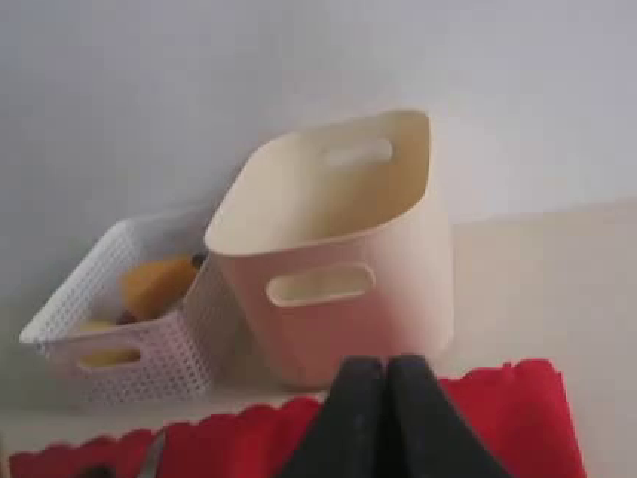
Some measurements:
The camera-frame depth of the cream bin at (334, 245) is 50 centimetres.
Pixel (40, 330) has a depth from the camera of 66 centimetres.
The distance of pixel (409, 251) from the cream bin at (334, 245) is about 6 centimetres.
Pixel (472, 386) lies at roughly 53 centimetres from the camera.
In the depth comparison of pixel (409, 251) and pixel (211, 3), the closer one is pixel (409, 251).
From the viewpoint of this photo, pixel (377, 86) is 69 centimetres away.
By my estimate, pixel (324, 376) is 58 centimetres from the camera.
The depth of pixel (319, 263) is 51 centimetres.
